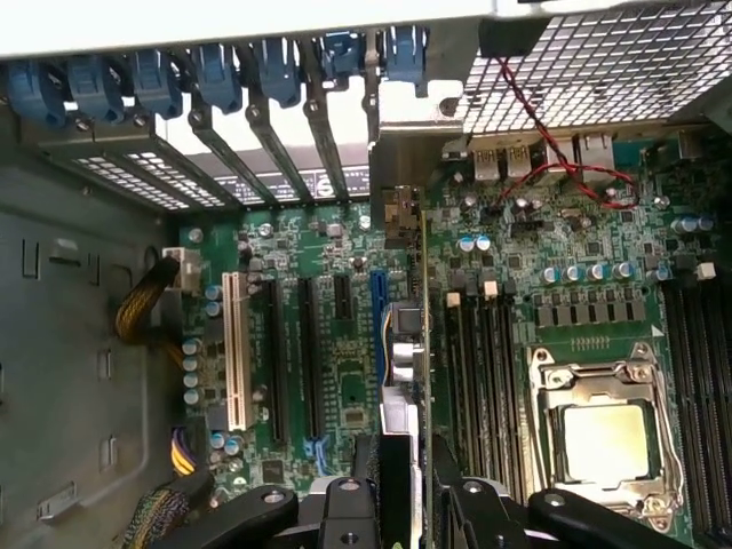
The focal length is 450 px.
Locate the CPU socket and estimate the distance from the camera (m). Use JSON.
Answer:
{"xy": [607, 440], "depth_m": 0.240}

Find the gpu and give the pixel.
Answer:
[403,350]

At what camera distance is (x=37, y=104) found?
0.14 meters

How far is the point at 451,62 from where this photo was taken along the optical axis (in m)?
0.16

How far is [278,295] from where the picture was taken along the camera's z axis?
25.6cm

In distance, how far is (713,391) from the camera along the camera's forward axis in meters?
0.24

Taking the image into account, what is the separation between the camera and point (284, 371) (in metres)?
0.26

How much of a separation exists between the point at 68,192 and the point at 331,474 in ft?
0.62

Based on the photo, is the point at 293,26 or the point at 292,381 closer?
the point at 293,26

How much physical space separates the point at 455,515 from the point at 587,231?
0.21m

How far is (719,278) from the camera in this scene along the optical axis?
240mm

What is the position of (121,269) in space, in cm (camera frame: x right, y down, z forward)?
(-11.9, -0.5, 22.0)

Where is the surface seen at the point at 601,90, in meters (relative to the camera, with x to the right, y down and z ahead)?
(0.101, -0.080, 0.190)

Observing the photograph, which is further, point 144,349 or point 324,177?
point 324,177

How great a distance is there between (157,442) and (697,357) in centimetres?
29.5

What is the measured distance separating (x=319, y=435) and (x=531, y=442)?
0.12 m

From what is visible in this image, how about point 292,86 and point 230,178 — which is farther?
point 230,178

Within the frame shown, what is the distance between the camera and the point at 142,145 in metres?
0.16

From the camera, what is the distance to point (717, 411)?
9.60 inches
